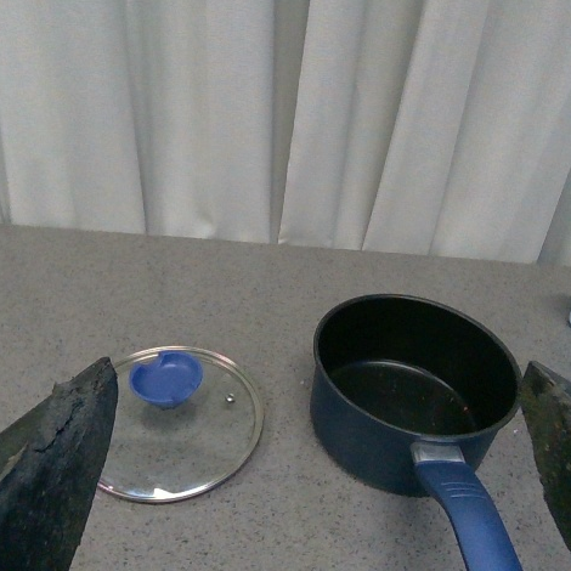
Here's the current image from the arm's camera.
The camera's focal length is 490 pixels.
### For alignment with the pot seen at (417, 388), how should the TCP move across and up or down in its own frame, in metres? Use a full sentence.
Move the gripper 0.137 m to the right and 0.258 m down.

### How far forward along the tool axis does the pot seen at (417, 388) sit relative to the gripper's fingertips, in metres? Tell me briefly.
0.285 m ahead.

